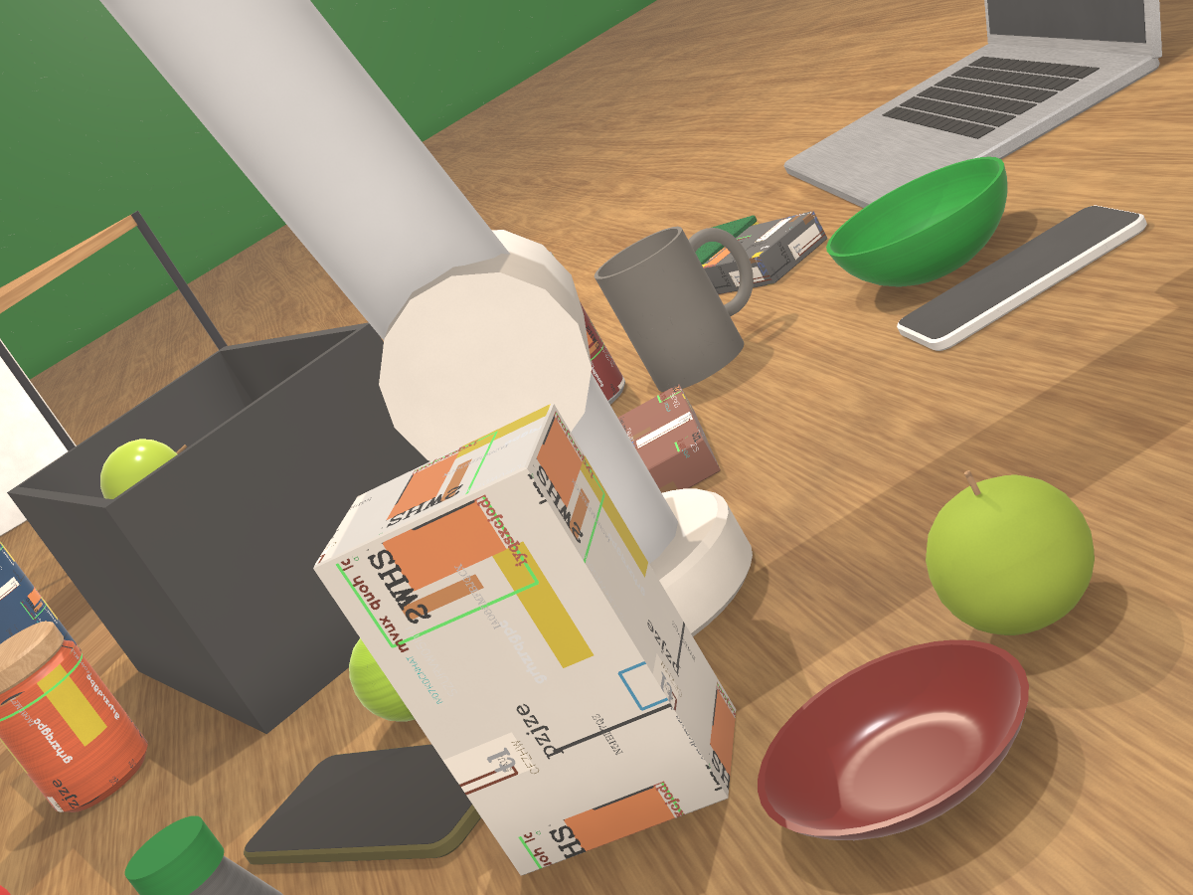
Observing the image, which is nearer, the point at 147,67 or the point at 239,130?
the point at 239,130

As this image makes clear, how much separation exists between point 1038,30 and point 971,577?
95.3cm

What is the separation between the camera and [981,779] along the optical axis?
52.4 centimetres

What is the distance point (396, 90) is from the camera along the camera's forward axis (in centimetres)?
404.5

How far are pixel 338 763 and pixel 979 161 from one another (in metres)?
0.59

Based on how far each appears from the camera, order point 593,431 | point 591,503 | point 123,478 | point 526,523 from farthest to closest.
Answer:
point 123,478 → point 593,431 → point 591,503 → point 526,523

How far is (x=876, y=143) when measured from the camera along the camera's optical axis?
1.41 meters

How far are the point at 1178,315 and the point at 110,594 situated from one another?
2.337 feet

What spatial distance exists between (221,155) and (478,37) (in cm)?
73.4

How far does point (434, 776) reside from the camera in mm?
760

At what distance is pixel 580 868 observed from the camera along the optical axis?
63.7cm

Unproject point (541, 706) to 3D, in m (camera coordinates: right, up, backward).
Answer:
(-0.022, -0.103, -0.618)

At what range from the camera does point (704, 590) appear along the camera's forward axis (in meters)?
0.76

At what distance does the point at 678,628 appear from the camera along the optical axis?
0.66 meters

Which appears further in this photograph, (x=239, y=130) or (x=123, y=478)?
(x=123, y=478)

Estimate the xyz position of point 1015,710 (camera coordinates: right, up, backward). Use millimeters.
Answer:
(148, -93, -551)

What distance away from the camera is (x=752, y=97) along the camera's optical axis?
2.05m
